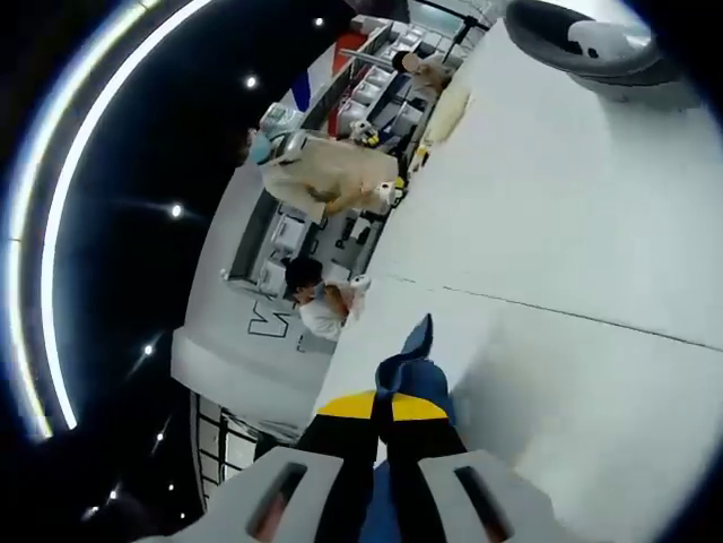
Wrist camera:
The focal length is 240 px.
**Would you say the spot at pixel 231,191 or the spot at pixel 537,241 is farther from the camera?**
The spot at pixel 231,191 is the more distant one.

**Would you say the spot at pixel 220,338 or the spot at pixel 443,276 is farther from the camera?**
The spot at pixel 220,338 is the more distant one.

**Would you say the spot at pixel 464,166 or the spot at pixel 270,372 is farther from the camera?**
The spot at pixel 270,372 is the more distant one.

